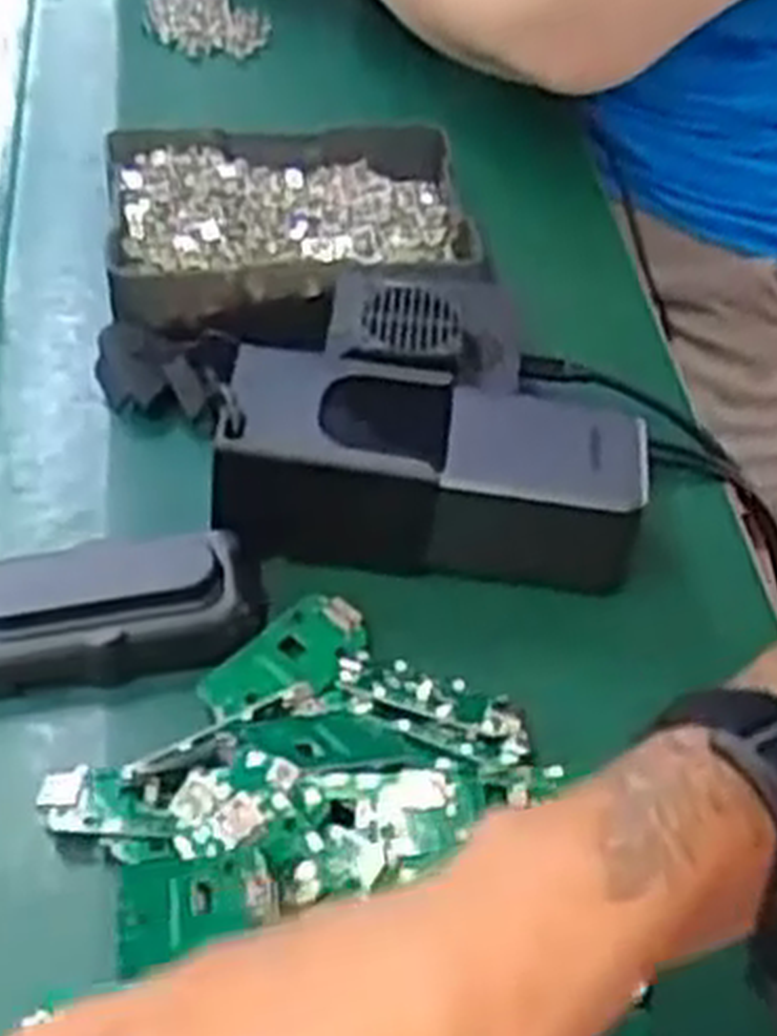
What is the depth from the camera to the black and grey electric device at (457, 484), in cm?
52.1
